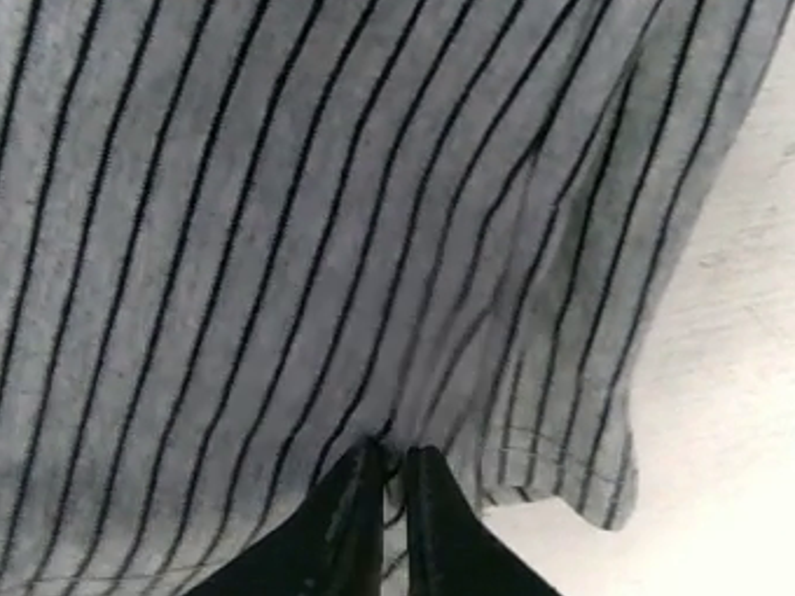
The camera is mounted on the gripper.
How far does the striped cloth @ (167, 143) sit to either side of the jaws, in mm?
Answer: Approximately 30 mm to the left.
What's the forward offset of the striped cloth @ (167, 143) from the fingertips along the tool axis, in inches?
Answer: Close to 0.6 in.
